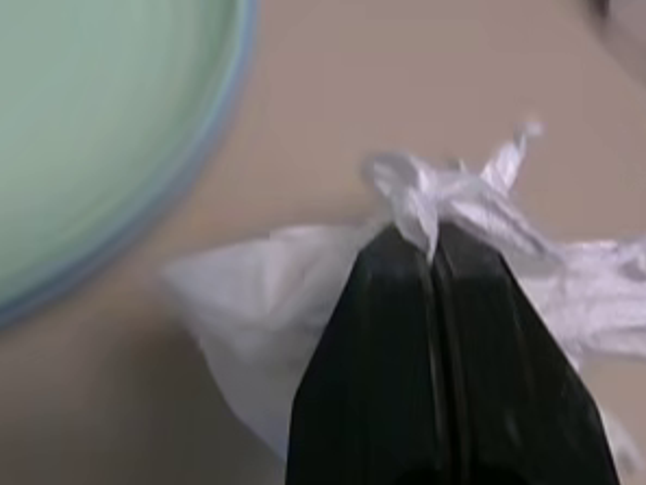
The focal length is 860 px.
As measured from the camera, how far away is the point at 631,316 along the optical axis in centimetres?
12.8

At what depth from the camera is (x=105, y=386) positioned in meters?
0.191

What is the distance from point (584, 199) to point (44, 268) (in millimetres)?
140

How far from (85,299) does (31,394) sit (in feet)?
0.078

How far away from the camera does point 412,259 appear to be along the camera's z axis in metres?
0.109

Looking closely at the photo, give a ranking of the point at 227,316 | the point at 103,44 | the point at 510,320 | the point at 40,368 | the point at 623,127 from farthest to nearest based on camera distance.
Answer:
the point at 623,127 → the point at 103,44 → the point at 40,368 → the point at 227,316 → the point at 510,320

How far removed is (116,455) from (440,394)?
11.7 cm

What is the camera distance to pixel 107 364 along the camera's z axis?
193mm

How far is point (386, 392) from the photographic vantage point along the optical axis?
0.279 feet

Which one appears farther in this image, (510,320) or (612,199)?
(612,199)

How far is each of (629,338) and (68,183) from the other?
0.425 ft

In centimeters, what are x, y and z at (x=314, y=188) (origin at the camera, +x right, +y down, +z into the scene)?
(-0.2, -1.4, 22.1)

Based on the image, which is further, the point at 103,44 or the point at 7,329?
the point at 103,44

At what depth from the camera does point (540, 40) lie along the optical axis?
25.6cm

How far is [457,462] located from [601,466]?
0.042 feet

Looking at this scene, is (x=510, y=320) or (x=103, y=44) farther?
(x=103, y=44)

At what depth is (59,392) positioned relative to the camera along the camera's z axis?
0.620ft

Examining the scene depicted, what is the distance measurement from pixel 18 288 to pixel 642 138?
173 mm

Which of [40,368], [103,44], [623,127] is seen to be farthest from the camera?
[623,127]

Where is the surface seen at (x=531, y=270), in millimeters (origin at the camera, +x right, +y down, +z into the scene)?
(31, 4, 126)

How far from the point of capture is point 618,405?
20.8 centimetres

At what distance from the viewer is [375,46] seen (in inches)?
9.62

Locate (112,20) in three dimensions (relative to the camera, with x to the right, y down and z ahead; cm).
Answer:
(-5.5, -5.8, 21.9)
